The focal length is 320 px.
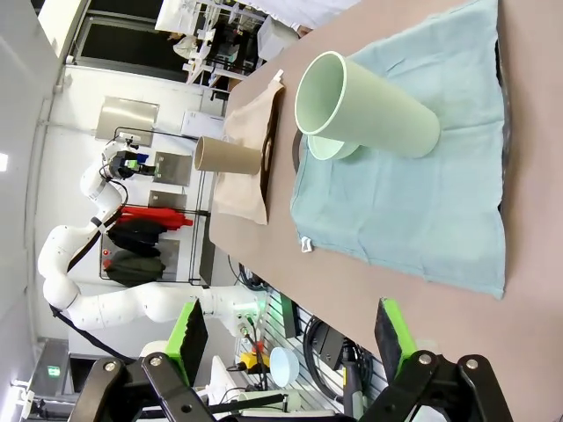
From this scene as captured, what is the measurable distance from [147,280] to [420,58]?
13.794 feet

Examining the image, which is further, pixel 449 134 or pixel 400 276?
pixel 400 276

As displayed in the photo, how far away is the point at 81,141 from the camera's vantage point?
136.14 inches

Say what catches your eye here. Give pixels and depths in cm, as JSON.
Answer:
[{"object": "mint tumbler", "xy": [369, 109], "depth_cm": 28.0}]

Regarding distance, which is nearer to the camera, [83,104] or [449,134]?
[449,134]

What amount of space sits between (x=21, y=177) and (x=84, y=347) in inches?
95.66

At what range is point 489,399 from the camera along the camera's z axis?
0.231 ft

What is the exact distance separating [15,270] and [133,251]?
1612 mm

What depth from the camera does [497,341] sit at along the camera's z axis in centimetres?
26.0

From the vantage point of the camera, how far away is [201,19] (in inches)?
116.49

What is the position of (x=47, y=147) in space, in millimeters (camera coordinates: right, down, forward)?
(-3033, -915, 3216)

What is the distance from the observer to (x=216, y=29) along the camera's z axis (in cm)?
259.1

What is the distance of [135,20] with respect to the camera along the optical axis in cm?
361.3

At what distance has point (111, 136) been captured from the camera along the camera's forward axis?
3670 mm

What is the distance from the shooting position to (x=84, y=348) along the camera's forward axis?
3564mm

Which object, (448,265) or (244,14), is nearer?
(448,265)

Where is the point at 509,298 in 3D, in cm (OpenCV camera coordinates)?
(22.4, 8.0, 25.7)

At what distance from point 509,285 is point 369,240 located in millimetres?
197
